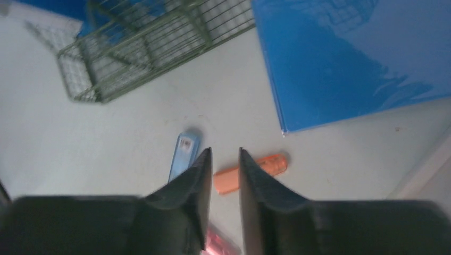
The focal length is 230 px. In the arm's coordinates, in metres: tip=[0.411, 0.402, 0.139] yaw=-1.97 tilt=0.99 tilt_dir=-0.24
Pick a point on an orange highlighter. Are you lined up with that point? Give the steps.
Orange highlighter: pixel (273, 164)
Going straight down, the gripper lands at: (249, 150)
Offset right in the image ≈ 0.027 m
Offset up in the image ≈ -0.015 m
Image right, in the arm's axes = (cos(yaw), sin(yaw)) = (cos(-1.97), sin(-1.97)) = (-0.389, -0.921)
Image up, in the arm's axes = (-sin(yaw), cos(yaw)) = (0.921, -0.389)
Move = offset right × image right + offset up × image up = 0.027 × (-0.389, -0.921) + (-0.015) × (0.921, -0.389) = (-0.024, -0.019) m
Target = tip + move = (0.411, 0.402) + (-0.024, -0.019) = (0.387, 0.383) m
Distance to move = √((-0.024)² + (-0.019)²) = 0.031 m
Lined up (within 0.02 m)? 0.031 ≥ 0.02, so no
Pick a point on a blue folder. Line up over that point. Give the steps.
Blue folder: pixel (357, 52)
Going straight down, the gripper lands at: (249, 150)
Offset right in the image ≈ 0.115 m
Offset up in the image ≈ 0.102 m
Image right, in the arm's axes = (cos(yaw), sin(yaw)) = (cos(-1.97), sin(-1.97)) = (-0.389, -0.921)
Image up, in the arm's axes = (-sin(yaw), cos(yaw)) = (0.921, -0.389)
Move = offset right × image right + offset up × image up = 0.115 × (-0.389, -0.921) + 0.102 × (0.921, -0.389) = (0.049, -0.146) m
Target = tip + move = (0.411, 0.402) + (0.049, -0.146) = (0.460, 0.256) m
Distance to move = √(0.049² + (-0.146)²) = 0.154 m
Lined up before moving (within 0.02 m)? 0.154 ≥ 0.02, so no
